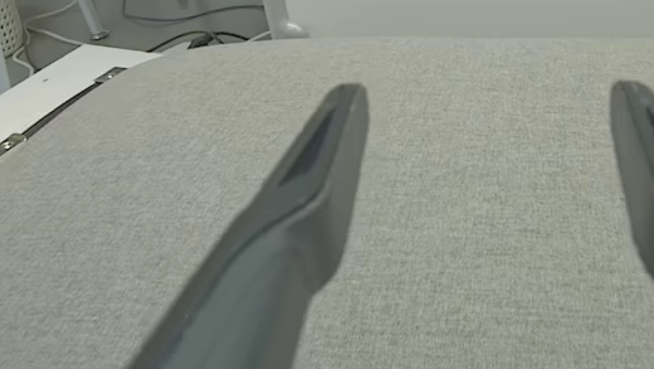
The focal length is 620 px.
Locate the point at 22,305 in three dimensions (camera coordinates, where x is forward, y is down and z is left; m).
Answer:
(0.322, 0.051, 0.134)

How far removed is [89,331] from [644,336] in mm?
227

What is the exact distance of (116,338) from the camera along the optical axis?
0.292 meters

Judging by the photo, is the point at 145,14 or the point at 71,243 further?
the point at 145,14

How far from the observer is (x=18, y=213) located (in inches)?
15.08

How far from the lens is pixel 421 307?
0.262 meters

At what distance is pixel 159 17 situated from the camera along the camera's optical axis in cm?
147.5

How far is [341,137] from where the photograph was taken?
93 mm

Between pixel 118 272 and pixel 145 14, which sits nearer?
pixel 118 272

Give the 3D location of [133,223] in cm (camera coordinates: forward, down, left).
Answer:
(34.7, 1.7, 9.5)

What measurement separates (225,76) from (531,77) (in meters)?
0.218

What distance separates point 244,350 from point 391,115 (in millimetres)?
305

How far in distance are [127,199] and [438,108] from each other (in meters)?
0.177

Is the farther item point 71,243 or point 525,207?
point 71,243

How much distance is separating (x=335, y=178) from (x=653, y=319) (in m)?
0.197

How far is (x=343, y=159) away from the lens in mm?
92

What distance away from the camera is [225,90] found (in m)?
0.440

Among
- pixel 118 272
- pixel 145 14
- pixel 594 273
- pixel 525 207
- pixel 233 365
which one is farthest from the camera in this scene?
pixel 145 14

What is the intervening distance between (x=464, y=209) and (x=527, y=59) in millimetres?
158

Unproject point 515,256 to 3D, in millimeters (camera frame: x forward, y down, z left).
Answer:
(268, 32, -82)

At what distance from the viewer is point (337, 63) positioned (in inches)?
17.32

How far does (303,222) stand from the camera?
81mm

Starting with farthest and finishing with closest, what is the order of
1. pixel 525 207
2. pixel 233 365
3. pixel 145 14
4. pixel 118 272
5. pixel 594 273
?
pixel 145 14 → pixel 118 272 → pixel 525 207 → pixel 594 273 → pixel 233 365
